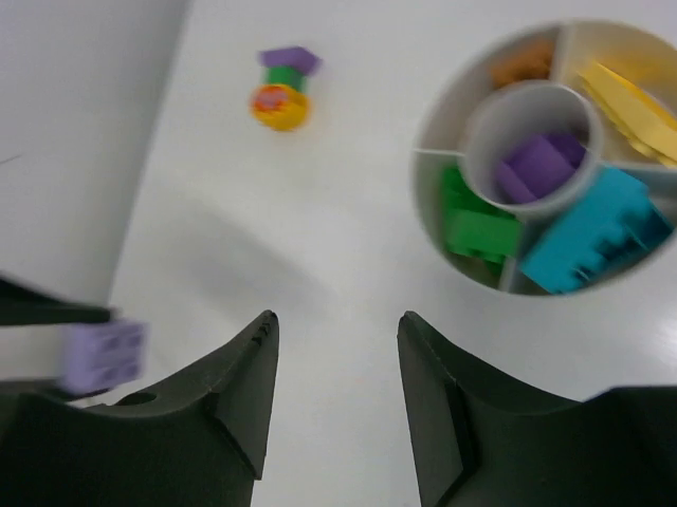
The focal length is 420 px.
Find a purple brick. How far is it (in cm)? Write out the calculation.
Pixel: (104, 353)
Opposite edges: (102, 324), (102, 389)
Apparent span = 389 − 324 = 65 px
True span ≈ 3.2 cm
Depth = focal length × true span / apparent span = 420 × 3.2 / 65 = 20.7 cm
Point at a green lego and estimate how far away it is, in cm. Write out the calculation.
Pixel: (288, 76)
Opposite edges: (266, 72), (304, 81)
Apparent span = √((304 − 266)² + (81 − 72)²) = 39 px
True span ≈ 4.2 cm
Depth = focal length × true span / apparent span = 420 × 4.2 / 39 = 45.2 cm
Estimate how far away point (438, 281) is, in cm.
34.5
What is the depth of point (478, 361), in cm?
9.6
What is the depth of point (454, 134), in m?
0.273
